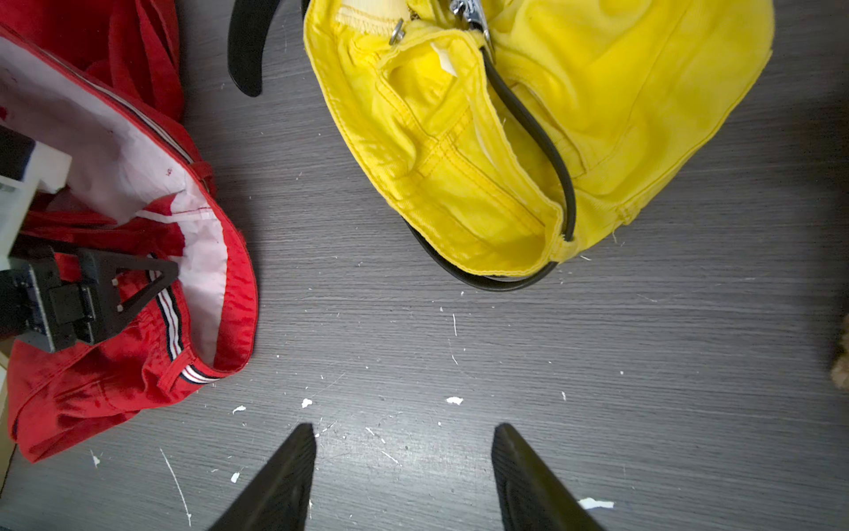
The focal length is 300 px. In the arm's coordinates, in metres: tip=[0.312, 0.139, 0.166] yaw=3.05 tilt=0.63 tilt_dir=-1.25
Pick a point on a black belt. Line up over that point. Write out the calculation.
Black belt: at (538, 133)
Where the gripper would land: (464, 355)
Gap right in the picture ≈ 0.054 m
Gap up in the picture ≈ 0.140 m
Picture right, in the arm's axes = (cos(yaw), sin(yaw)) = (cos(3.05), sin(3.05)) = (-0.996, 0.091)
Picture up, in the arm's axes = (-sin(yaw), cos(yaw)) = (-0.091, -0.996)
Move = gap right · picture right + gap up · picture up = 0.054 · (-0.996, 0.091) + 0.140 · (-0.091, -0.996) = (-0.067, -0.135) m
New position = tip + move = (0.312, 0.139) + (-0.067, -0.135) = (0.245, 0.004) m
Length of the move = √((-0.067)² + (-0.135)²) = 0.151 m
Lined up before the move (within 0.02 m)? 0.151 ≥ 0.02, so no
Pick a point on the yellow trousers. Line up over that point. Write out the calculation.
Yellow trousers: at (642, 93)
Where the gripper would land: (464, 355)
Gap right in the picture ≈ 0.119 m
Gap up in the picture ≈ 0.166 m
Picture right, in the arm's axes = (cos(yaw), sin(yaw)) = (cos(3.05), sin(3.05)) = (-0.996, 0.091)
Picture up, in the arm's axes = (-sin(yaw), cos(yaw)) = (-0.091, -0.996)
Move = gap right · picture right + gap up · picture up = 0.119 · (-0.996, 0.091) + 0.166 · (-0.091, -0.996) = (-0.134, -0.155) m
New position = tip + move = (0.312, 0.139) + (-0.134, -0.155) = (0.178, -0.016) m
Length of the move = √((-0.134)² + (-0.155)²) = 0.205 m
Lined up before the move (within 0.02 m)? 0.205 ≥ 0.02, so no
